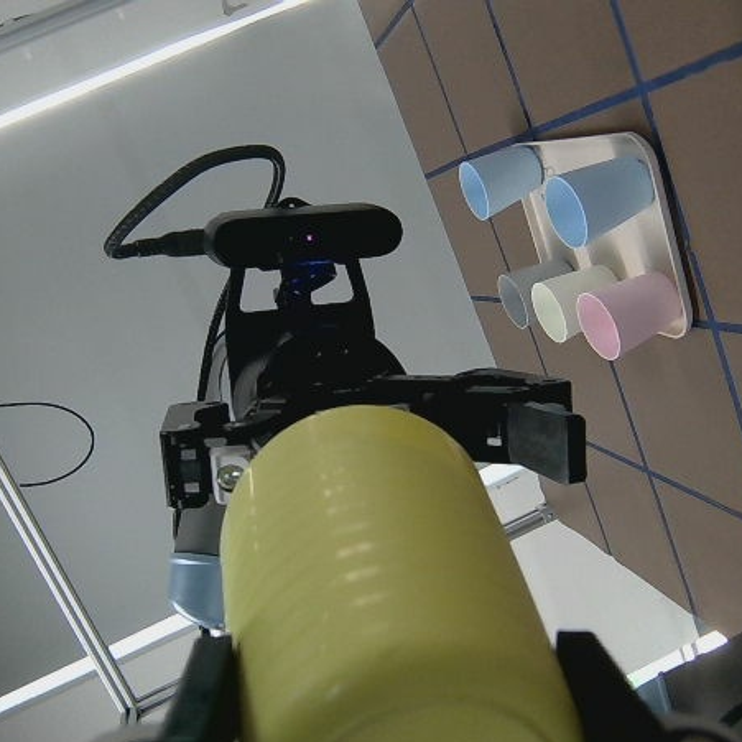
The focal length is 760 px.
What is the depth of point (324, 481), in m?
0.158
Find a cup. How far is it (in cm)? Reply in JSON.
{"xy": [593, 198], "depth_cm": 72.6}
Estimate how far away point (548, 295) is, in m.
0.897
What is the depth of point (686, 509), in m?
0.996
